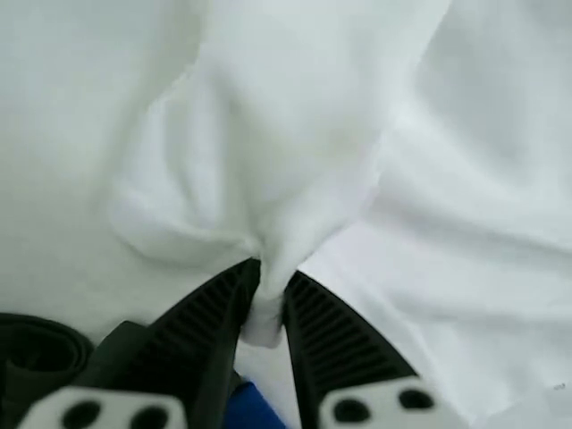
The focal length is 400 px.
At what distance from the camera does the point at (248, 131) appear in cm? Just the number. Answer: 14.2
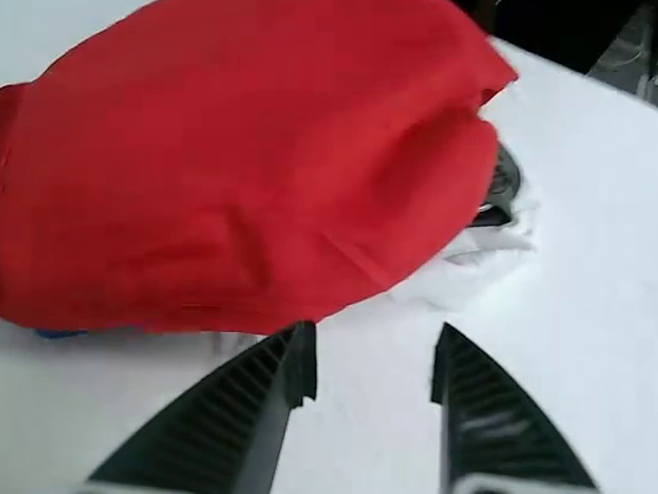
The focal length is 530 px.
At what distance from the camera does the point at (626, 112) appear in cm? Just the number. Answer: 40.9
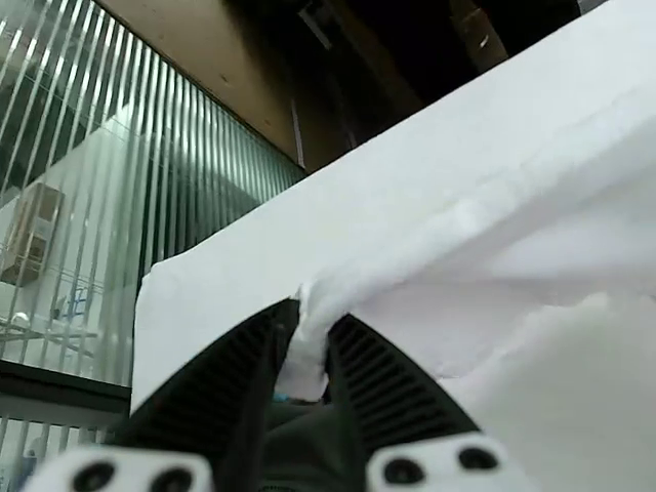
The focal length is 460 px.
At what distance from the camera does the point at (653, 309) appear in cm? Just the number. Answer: 32.9
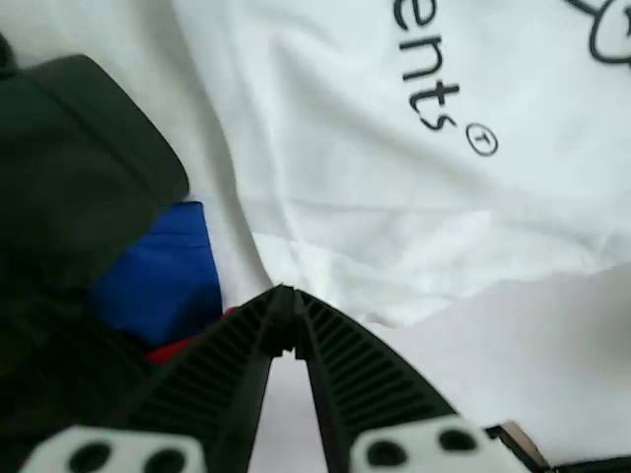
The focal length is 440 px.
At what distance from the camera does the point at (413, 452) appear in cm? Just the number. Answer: 7.2
